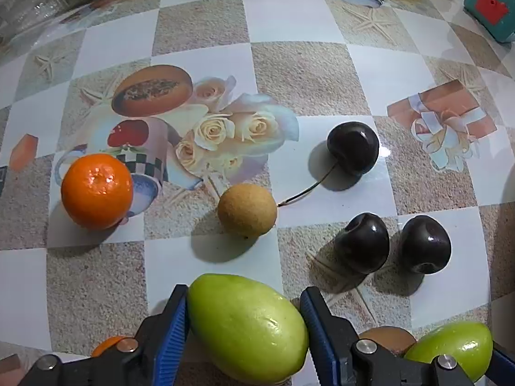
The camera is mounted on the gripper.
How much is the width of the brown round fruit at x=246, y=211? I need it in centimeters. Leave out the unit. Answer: 2.6
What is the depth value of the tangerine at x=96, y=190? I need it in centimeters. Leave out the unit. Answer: 11.3
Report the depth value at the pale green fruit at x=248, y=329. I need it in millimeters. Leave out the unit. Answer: 93
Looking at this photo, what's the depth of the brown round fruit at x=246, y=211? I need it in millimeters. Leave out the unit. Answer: 116
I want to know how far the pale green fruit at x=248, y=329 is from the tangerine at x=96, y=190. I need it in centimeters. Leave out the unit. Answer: 8.6
